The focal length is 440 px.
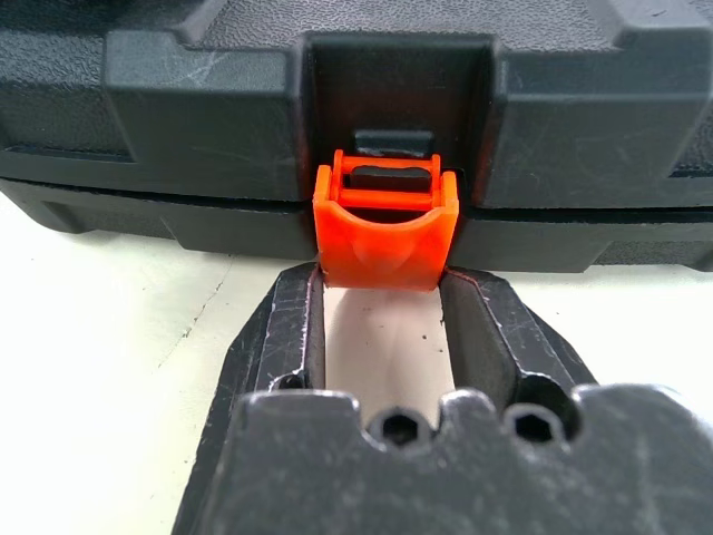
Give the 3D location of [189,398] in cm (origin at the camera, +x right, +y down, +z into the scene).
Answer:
(-3.9, 3.2, 10.6)

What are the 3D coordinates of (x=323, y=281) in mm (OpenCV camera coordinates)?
(-7, 4, 106)

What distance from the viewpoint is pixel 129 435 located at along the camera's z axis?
0.332 ft

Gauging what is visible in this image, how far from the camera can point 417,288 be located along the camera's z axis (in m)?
0.11

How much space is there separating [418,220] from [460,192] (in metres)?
0.02

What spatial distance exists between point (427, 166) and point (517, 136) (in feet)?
0.06

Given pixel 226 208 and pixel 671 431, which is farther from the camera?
pixel 226 208

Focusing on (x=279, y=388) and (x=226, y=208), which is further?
(x=226, y=208)

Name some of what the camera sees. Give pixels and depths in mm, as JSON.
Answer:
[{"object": "orange latch", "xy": [387, 230], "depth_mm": 83}]

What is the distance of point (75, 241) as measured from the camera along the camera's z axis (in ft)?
0.44

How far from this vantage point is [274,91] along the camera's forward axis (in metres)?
0.08

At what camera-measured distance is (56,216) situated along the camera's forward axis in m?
0.12

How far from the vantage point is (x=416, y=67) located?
8.0cm

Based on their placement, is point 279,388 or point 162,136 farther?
point 162,136

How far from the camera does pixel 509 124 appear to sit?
7.6cm

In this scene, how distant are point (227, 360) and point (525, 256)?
78 mm

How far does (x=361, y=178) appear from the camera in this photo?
0.09 meters

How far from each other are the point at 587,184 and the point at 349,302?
0.07m
